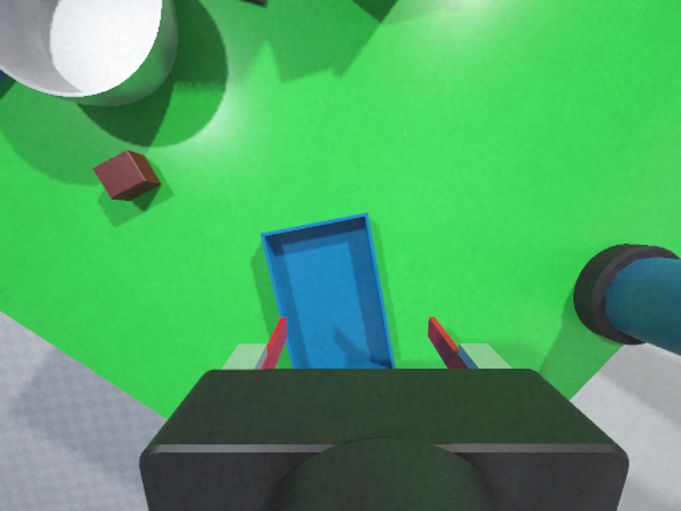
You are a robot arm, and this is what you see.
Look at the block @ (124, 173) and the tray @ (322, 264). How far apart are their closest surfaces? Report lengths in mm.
93

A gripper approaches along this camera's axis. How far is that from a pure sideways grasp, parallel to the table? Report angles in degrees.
82

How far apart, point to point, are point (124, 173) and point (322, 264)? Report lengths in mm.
164

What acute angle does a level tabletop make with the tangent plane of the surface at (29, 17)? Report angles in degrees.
59

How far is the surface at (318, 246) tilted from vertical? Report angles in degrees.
90

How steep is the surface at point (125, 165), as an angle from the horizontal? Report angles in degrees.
1

